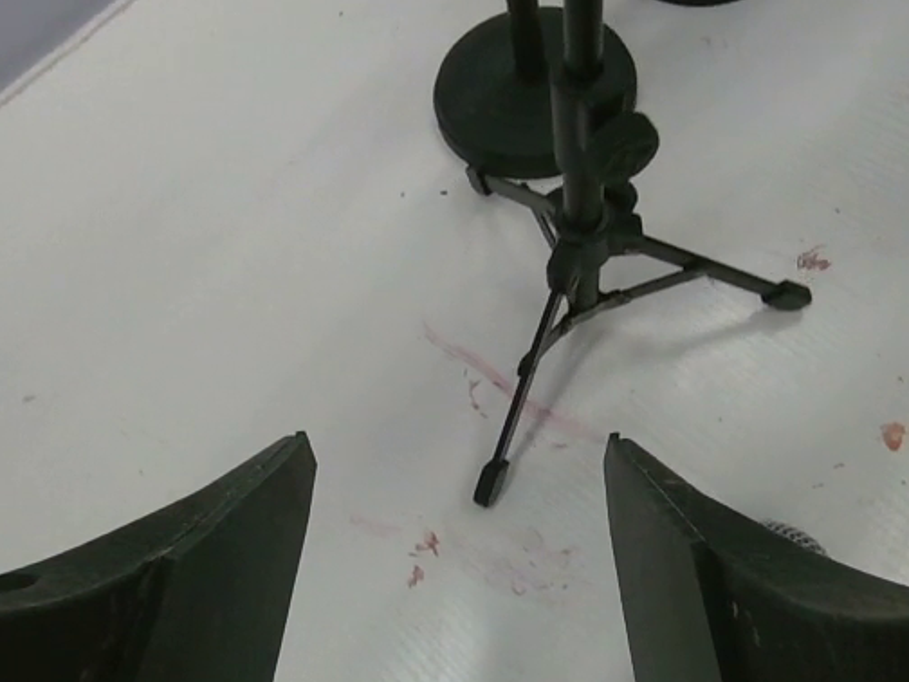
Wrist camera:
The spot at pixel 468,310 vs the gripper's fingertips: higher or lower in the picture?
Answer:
higher
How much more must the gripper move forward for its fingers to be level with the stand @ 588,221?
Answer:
12.2 cm
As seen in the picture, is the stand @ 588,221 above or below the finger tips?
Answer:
above
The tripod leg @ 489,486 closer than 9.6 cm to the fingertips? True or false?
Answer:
false
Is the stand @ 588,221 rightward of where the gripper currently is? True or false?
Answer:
true
